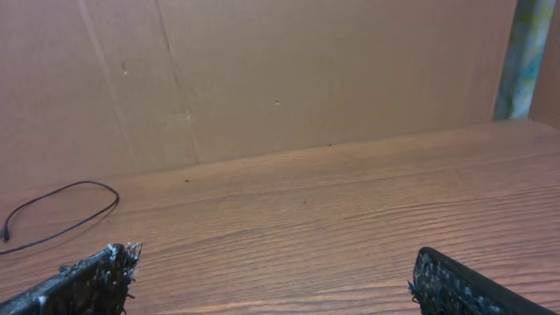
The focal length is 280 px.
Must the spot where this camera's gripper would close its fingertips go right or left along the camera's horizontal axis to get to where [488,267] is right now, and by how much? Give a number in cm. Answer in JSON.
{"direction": "right", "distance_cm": 22.1}

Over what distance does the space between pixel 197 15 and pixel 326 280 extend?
50.0 centimetres

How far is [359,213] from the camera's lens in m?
0.405

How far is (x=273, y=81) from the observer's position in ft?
1.908

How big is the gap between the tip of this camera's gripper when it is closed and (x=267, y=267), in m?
0.264

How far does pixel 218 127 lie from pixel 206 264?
1.081 ft

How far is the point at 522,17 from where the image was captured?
545 millimetres

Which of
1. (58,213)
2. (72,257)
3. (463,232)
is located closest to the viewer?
(463,232)

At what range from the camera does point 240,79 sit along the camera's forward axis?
578mm

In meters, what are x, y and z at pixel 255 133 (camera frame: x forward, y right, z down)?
(0.624, -0.049, -0.050)

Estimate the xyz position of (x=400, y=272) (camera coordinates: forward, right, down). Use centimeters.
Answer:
(30.5, 13.3, 12.6)

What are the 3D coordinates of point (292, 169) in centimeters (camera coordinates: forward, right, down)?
(55.8, 3.0, 2.6)

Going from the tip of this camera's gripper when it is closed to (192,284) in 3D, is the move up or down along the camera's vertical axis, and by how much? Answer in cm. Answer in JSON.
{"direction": "down", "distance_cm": 11.6}

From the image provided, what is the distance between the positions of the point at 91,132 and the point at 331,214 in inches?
21.30

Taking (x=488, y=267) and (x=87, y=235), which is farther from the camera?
(x=87, y=235)

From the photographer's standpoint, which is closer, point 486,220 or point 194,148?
point 486,220

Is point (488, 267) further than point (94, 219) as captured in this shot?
No

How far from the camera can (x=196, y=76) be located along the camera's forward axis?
574mm

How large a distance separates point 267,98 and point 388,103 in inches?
10.25

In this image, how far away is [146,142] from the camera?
2.054 ft

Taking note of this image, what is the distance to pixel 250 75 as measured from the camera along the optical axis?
57.6cm

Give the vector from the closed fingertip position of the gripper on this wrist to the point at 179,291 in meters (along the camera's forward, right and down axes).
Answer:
(0.230, -0.112, 0.121)

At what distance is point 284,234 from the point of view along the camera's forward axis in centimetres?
38.9

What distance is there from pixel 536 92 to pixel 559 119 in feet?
0.245

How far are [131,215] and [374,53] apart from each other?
547 mm

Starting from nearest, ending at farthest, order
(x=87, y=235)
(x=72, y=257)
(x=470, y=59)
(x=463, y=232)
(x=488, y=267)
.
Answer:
(x=488, y=267)
(x=463, y=232)
(x=72, y=257)
(x=87, y=235)
(x=470, y=59)

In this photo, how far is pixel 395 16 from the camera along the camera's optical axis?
0.539m
